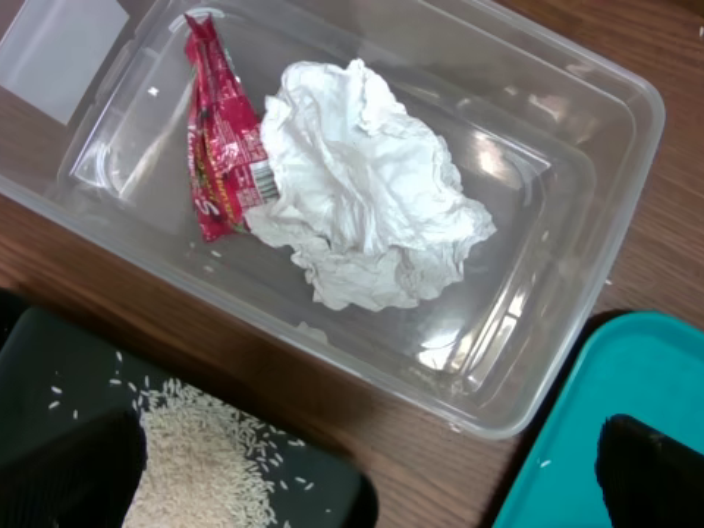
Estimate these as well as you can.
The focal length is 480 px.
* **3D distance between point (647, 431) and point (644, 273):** 0.281 m.
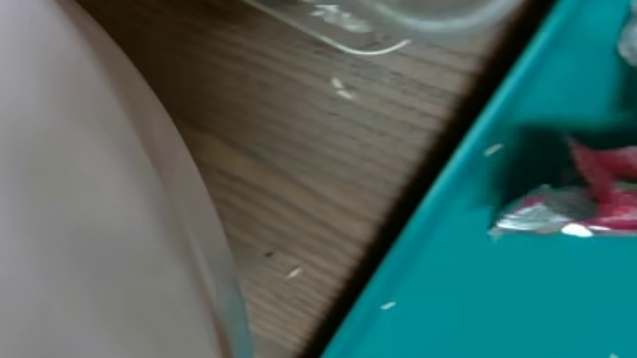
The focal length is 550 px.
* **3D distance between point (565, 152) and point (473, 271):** 0.057 m.
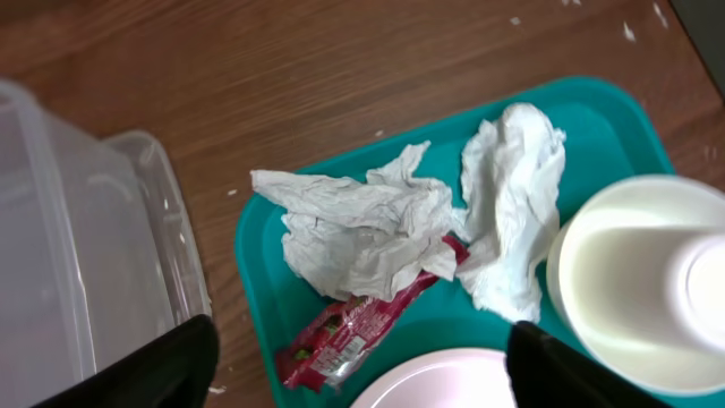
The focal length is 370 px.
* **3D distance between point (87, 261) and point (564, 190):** 0.299 m.
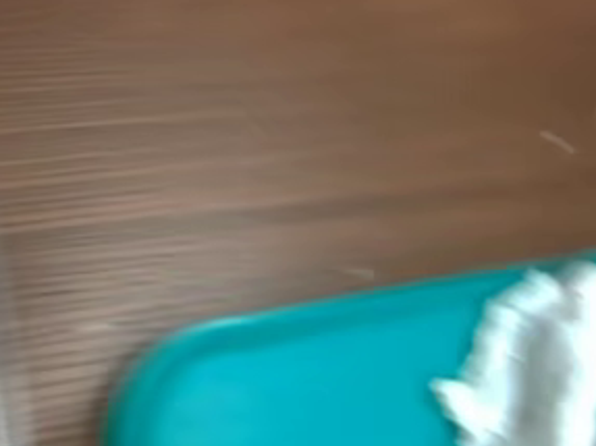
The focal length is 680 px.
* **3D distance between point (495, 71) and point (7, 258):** 0.263 m.
